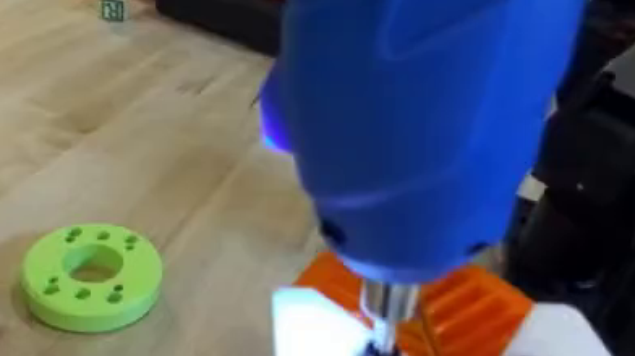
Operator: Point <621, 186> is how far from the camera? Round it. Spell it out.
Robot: Forty-two centimetres.
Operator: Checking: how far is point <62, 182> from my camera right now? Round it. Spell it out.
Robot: Forty-seven centimetres.
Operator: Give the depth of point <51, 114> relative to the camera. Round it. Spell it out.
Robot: Fifty-six centimetres.
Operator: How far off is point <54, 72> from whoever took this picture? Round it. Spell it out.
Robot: Sixty-four centimetres.
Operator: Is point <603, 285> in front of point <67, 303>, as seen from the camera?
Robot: Nope.
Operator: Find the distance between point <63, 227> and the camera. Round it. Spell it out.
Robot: Forty-two centimetres.
